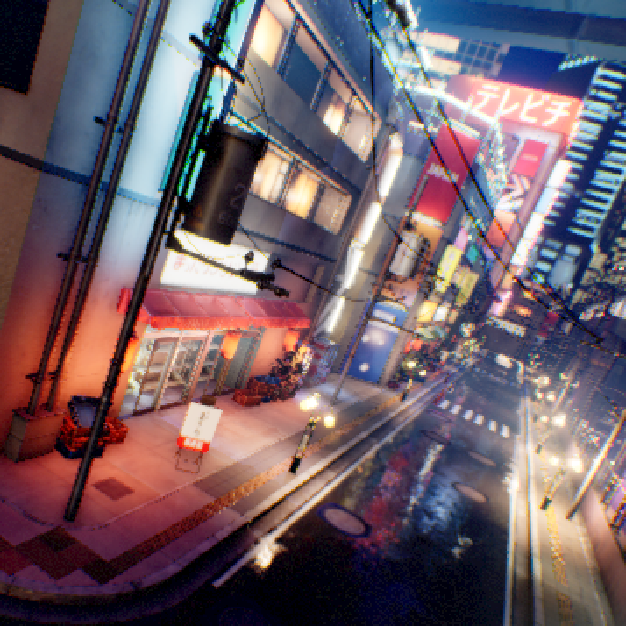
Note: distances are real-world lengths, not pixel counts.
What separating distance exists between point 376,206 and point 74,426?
1856cm

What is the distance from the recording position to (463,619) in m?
12.0

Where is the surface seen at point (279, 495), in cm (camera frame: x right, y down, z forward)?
(-89, 466, 1381)

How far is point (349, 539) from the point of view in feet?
44.2

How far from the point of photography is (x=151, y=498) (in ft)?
36.9

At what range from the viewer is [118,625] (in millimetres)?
7797

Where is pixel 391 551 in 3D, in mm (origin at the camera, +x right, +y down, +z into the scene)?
(1903, 5964, 13739)

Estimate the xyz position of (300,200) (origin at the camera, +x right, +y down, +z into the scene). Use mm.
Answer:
(-609, -4148, 21943)

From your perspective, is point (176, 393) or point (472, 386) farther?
point (472, 386)

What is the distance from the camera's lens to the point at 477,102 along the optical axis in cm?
7926

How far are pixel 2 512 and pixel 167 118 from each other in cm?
835

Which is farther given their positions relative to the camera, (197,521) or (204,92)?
(197,521)

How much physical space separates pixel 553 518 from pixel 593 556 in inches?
98.0

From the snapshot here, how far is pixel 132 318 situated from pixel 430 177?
2398 centimetres

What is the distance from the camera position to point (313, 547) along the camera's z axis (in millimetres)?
12360

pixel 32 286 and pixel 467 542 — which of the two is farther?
pixel 467 542

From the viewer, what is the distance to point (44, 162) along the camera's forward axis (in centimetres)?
932

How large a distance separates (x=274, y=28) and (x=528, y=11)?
3002 cm

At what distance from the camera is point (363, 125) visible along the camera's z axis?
77.8 feet

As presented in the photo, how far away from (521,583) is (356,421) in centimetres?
957

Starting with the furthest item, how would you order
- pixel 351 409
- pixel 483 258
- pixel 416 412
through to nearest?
pixel 483 258, pixel 416 412, pixel 351 409

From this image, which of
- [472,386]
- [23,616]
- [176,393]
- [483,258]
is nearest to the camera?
[23,616]

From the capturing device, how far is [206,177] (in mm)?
8221
